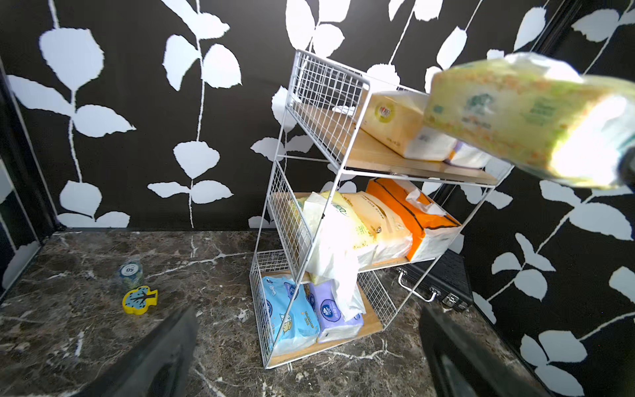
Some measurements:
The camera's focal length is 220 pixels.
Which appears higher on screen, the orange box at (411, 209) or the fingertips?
the orange box at (411, 209)
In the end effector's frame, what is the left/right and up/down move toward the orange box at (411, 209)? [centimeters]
17.3 centimeters right; 11.0 centimeters down
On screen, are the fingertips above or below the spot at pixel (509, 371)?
above
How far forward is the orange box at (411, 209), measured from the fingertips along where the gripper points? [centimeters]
26.8 centimeters
